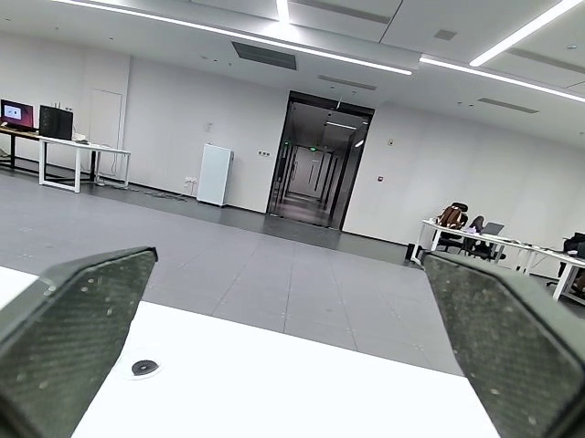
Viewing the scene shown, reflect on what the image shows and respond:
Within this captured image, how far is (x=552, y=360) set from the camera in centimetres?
4.9

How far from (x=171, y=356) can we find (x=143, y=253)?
0.34 meters

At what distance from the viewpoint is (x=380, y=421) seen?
0.34 meters

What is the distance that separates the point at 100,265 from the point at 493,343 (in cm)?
9.4

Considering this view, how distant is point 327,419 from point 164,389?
19.2 centimetres

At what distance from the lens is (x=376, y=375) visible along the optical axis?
0.42 metres

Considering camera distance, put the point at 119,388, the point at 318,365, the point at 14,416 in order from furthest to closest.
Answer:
the point at 318,365 → the point at 119,388 → the point at 14,416

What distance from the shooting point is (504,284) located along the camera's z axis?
0.202 ft

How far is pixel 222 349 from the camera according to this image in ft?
1.34

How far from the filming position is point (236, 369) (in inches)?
14.75

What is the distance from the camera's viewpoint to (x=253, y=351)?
41.6 cm

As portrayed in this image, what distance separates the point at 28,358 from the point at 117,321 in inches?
1.07

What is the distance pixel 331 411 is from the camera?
1.117 feet

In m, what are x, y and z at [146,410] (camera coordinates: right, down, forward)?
(-0.150, 0.182, 0.289)

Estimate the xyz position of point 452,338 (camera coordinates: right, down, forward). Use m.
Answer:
(0.046, 0.029, 0.079)

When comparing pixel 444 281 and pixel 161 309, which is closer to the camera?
pixel 444 281

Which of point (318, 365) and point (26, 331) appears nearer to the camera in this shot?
point (26, 331)
